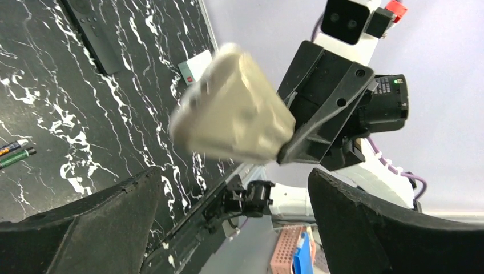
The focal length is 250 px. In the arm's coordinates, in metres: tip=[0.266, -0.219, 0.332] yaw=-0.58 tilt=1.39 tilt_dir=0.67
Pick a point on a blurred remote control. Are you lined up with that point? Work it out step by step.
Blurred remote control: at (97, 39)
Spot straight below the gripper: (11, 194)
Offset right in the picture ≈ 0.051 m
Offset up in the picture ≈ 0.268 m
Picture right, in the arm's axes = (cos(yaw), sin(yaw)) = (cos(-0.58), sin(-0.58)) = (0.836, -0.548)
Picture up, in the arm's axes = (-sin(yaw), cos(yaw)) = (0.548, 0.836)
Move = offset right * picture right + offset up * picture up = 0.051 * (0.836, -0.548) + 0.268 * (0.548, 0.836) = (0.190, 0.196) m
Target = tip + move = (0.266, -0.219) + (0.190, 0.196) = (0.456, -0.023) m
Distance to move = sqrt(0.190^2 + 0.196^2) = 0.273 m
Lined up (within 0.02 m)? 0.273 >= 0.02, so no
